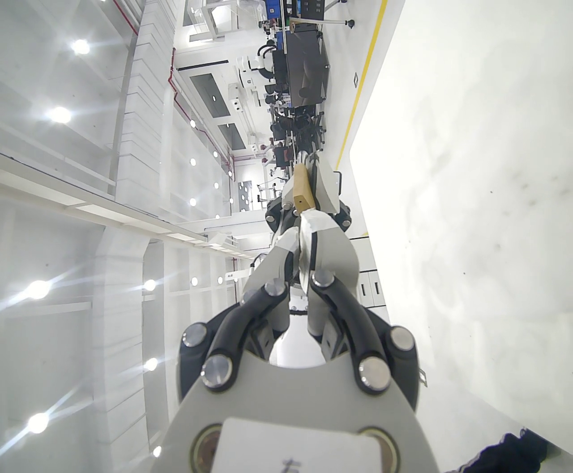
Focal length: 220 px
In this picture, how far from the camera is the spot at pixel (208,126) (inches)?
around 271.6 inches
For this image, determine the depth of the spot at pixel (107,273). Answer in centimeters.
around 327.2 centimeters
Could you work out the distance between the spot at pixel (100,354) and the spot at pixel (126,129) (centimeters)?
around 373.8 centimeters
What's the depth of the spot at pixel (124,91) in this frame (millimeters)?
around 3880 millimeters
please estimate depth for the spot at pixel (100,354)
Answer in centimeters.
around 296.2 centimeters
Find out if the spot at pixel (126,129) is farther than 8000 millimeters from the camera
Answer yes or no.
no
